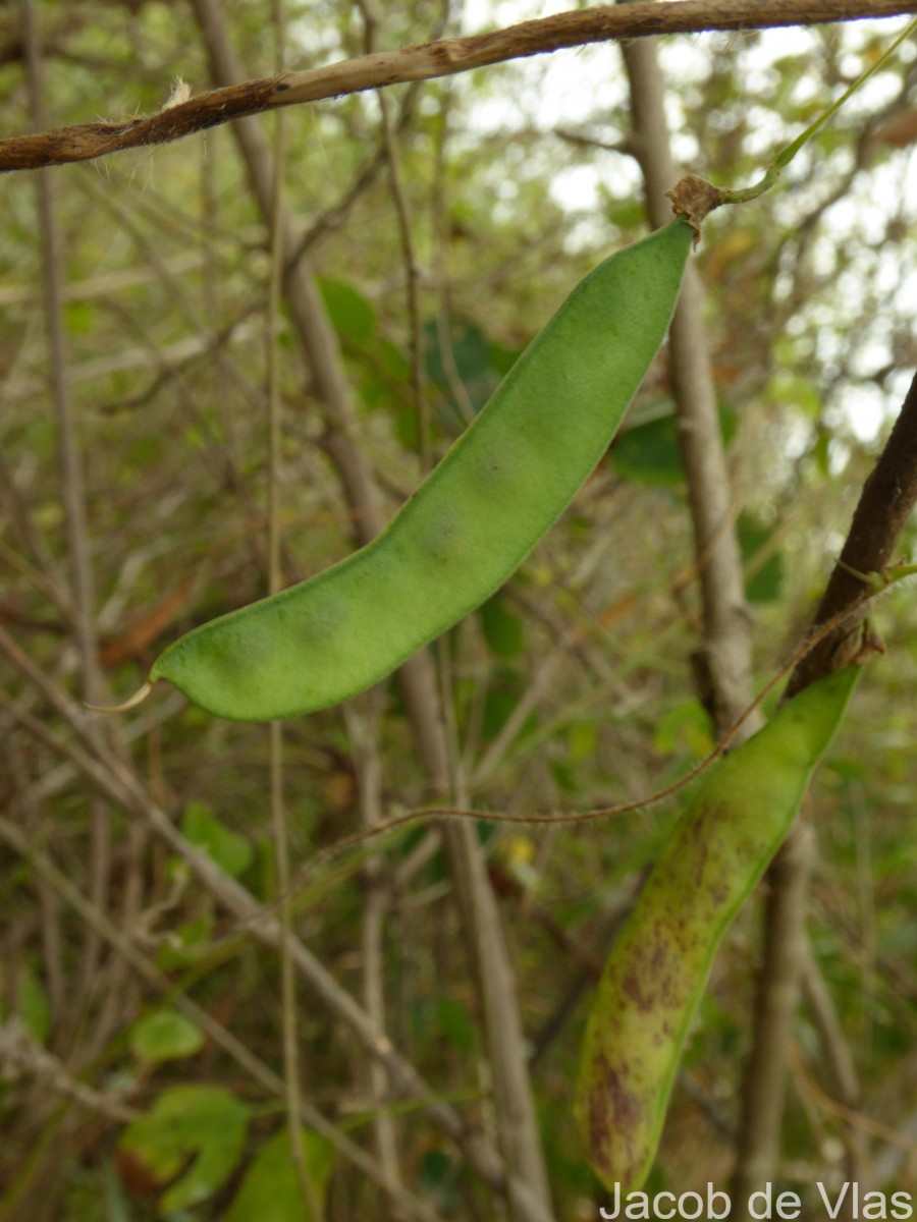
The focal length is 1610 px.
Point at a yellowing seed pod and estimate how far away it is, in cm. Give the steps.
Location: (692, 930)
Endpoints: (589, 1161), (850, 666)
Apparent size = √((850 - 589)² + (1161 - 666)²) = 560 px
Physical size ≈ 6.7 cm
Depth = focal length · physical size / apparent size = 1610 · 6.7 / 560 = 19.3 cm
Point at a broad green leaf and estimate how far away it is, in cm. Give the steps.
Location: (187, 1139)
Endpoints: (152, 1181), (231, 1094)
Apparent size = √((231 - 152)² + (1181 - 1094)²) = 118 px
Physical size ≈ 2.3 cm
Depth = focal length · physical size / apparent size = 1610 · 2.3 / 118 = 31.4 cm
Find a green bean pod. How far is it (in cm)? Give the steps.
Location: (450, 508)
Endpoints: (230, 717), (689, 248)
Apparent size = √((689 - 230)² + (717 - 248)²) = 656 px
Physical size ≈ 7.1 cm
Depth = focal length · physical size / apparent size = 1610 · 7.1 / 656 = 17.4 cm
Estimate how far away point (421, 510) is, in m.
0.18
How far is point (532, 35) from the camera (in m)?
0.16
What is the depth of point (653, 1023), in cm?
19.3
